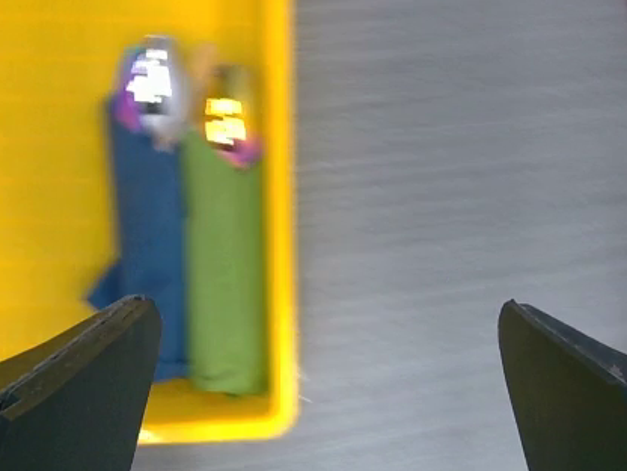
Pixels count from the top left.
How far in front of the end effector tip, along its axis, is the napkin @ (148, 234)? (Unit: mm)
166 millimeters
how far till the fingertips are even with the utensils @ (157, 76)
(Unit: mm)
245 millimeters
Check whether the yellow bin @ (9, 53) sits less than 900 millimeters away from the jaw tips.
Yep
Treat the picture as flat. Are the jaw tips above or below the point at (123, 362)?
Above
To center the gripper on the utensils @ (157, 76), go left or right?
Left
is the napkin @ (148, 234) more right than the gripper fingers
Nope
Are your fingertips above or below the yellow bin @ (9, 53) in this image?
Below
